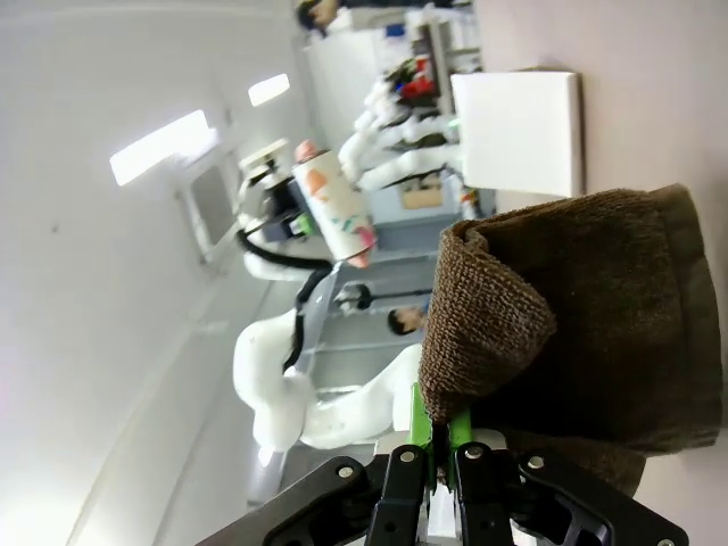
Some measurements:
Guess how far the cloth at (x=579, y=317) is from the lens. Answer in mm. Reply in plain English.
Looking through the camera, the cloth at (x=579, y=317) is about 121 mm away.
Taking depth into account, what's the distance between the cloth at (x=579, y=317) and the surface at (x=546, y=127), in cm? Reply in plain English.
The estimated distance from the surface at (x=546, y=127) to the cloth at (x=579, y=317) is 23.1 cm.
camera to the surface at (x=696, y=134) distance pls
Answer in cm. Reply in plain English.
Along the camera's viewing axis, the surface at (x=696, y=134) is 13.0 cm out.
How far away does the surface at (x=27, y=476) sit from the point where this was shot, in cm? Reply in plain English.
The surface at (x=27, y=476) has a depth from the camera of 118.8 cm.
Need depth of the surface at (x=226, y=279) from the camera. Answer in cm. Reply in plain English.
The camera sees the surface at (x=226, y=279) at a depth of 307.8 cm.
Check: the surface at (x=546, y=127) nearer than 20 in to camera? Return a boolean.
true
